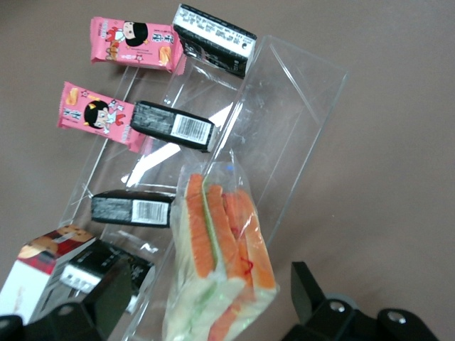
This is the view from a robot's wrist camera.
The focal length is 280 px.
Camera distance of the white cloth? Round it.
white cloth not found
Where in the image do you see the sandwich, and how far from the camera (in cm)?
(222, 249), 15 centimetres
